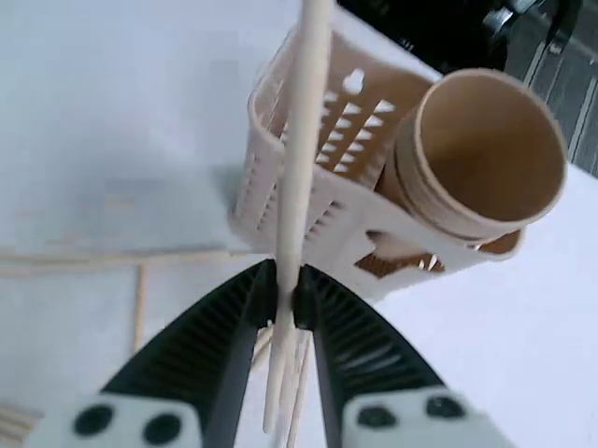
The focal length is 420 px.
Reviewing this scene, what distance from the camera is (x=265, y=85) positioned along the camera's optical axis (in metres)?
0.197

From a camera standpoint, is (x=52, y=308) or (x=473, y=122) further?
(x=52, y=308)

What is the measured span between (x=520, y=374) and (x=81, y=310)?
347mm

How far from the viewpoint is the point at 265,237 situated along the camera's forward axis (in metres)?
0.319

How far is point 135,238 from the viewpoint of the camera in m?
0.315

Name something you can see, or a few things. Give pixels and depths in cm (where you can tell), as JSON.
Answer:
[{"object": "basket", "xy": [346, 214], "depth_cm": 22.6}, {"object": "wooden chopstick", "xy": [308, 112]}]

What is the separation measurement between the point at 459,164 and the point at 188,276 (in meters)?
0.205

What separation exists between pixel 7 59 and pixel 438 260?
1.179 ft

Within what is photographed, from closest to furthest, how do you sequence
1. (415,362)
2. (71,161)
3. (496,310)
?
1. (415,362)
2. (71,161)
3. (496,310)

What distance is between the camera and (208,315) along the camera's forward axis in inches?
4.18

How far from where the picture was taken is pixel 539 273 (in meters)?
0.393

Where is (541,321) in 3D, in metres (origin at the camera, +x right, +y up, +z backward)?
(0.208, -0.087, -0.378)

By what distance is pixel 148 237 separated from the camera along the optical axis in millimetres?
318

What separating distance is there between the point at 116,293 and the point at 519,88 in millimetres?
280

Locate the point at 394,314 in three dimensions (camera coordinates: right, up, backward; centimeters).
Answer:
(7.1, -7.4, -34.6)

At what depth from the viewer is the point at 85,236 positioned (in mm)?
306

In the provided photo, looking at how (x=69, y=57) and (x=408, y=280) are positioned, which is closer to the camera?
(x=408, y=280)

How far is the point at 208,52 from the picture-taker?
1.246ft
